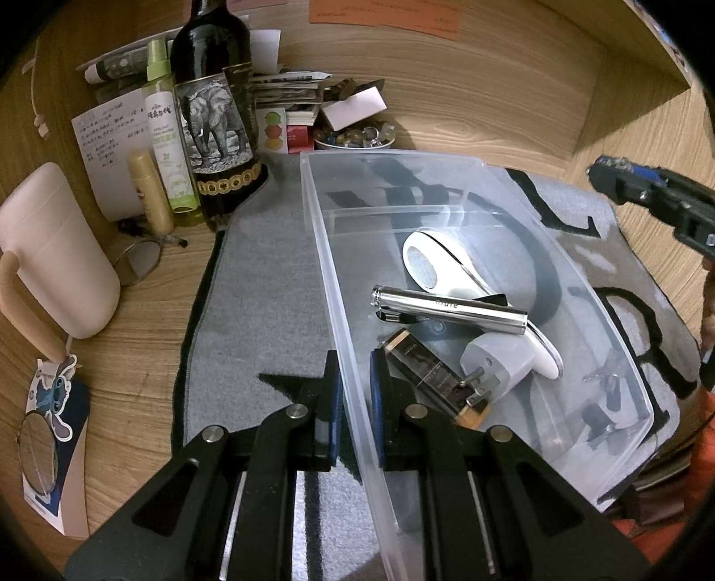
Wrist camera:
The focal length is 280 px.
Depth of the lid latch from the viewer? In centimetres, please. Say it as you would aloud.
No lid latch in view.
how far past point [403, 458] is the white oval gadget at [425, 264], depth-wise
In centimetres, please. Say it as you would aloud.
Thirteen centimetres.
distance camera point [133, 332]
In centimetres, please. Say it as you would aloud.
Eighteen centimetres.
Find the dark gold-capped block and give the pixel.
[429, 376]
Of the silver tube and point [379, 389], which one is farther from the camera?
The silver tube.
